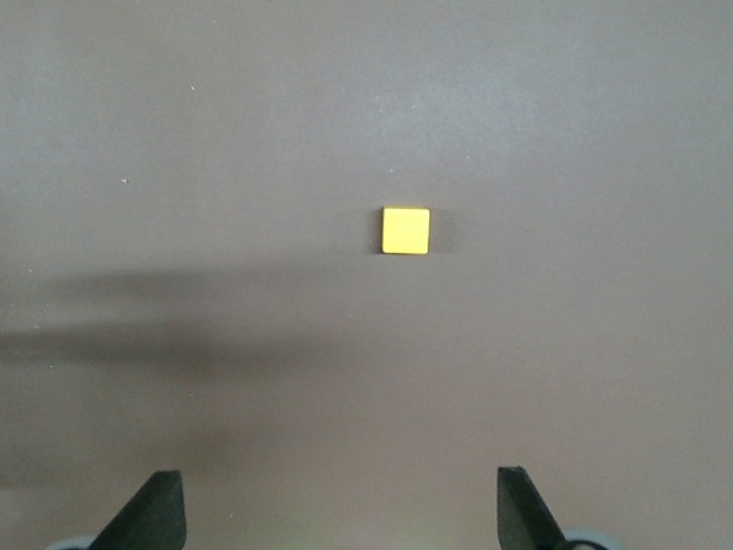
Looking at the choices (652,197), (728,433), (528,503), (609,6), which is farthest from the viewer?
(728,433)

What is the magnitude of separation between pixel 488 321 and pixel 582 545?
564mm

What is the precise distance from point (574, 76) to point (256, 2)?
367 mm

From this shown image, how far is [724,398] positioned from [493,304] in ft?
1.090

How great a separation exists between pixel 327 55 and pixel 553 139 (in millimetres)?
277

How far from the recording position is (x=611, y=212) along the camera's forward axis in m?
0.632

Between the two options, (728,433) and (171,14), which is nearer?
(171,14)

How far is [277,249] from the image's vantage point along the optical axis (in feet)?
2.123

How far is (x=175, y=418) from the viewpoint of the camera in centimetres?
69.0

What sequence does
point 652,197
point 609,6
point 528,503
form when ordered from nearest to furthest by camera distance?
point 528,503, point 609,6, point 652,197

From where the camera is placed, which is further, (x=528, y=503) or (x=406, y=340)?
(x=406, y=340)

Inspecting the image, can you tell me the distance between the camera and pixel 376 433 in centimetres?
69.0

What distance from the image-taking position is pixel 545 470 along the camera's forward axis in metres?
0.697

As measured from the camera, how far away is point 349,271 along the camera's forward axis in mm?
651

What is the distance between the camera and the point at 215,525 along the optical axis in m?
0.719

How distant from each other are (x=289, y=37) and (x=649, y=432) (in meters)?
0.664

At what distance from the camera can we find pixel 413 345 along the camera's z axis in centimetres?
66.7

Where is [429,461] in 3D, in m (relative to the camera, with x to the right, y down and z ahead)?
(0.084, 0.246, 0.697)

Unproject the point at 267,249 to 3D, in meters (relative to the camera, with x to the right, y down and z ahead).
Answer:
(-0.119, -0.031, 0.647)

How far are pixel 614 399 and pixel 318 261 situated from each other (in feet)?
1.373

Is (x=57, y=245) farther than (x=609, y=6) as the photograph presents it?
Yes

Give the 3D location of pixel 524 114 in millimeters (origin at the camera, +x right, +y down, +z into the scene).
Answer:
(183, -185, 613)

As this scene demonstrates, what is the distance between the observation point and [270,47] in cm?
60.4
